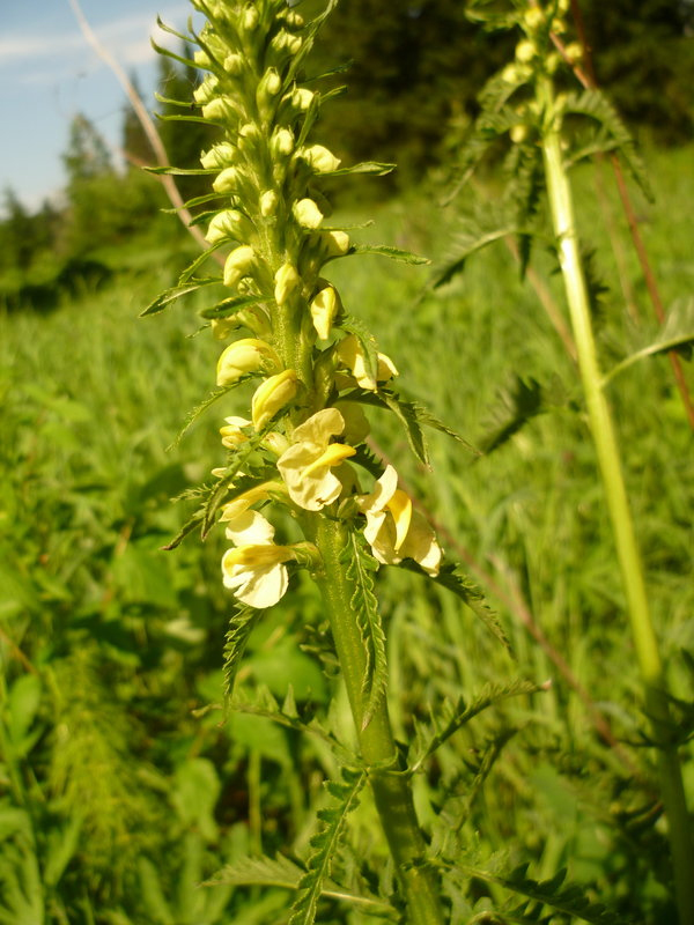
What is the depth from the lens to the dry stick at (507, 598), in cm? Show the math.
Edge pixels: (372, 439), (644, 778)
Real size parallel to the image plane ≈ 19.1 cm
Size in the image = √((644 - 372)² + (778 - 439)²) = 435 px
Focal length ≈ 890 px
Distance from the camera = focal length · real size / size in the image = 890 · 19.1 / 435 = 39.1 cm
